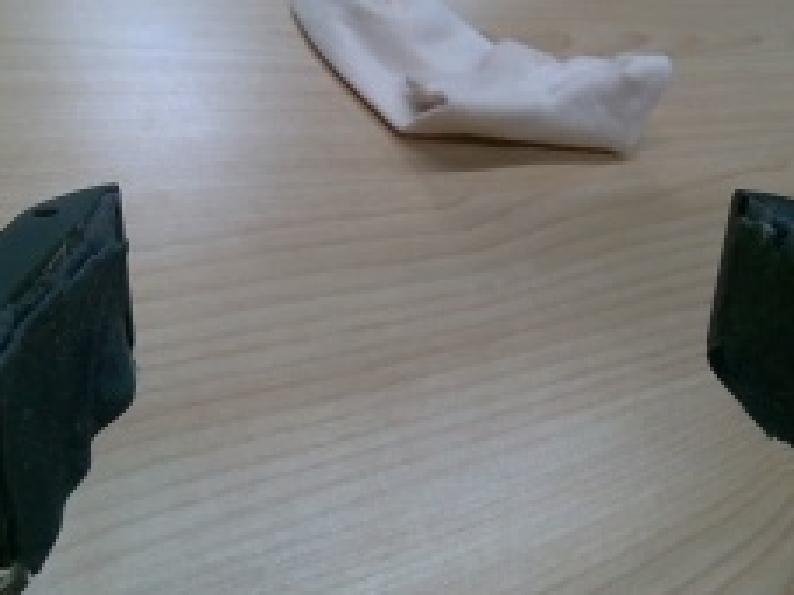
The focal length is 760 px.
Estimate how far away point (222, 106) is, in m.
0.241
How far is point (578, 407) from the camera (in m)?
0.188
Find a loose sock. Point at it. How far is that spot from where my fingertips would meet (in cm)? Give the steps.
Where the fingertips would meet: at (411, 271), depth ≈ 11.4 cm
Loose sock: at (470, 71), depth ≈ 28.3 cm
Ahead = object depth - fingertip depth = 28.3 - 11.4 = 16.9 cm
Right of the fingertips ≈ 3.6 cm
Down from the fingertips ≈ -6.3 cm
Total distance = sqrt(ahead^2 + right^2 + down^2) = sqrt(16.9^2 + 3.6^2 + (-6.3)^2) = 18.4 cm
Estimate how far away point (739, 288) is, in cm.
9.1
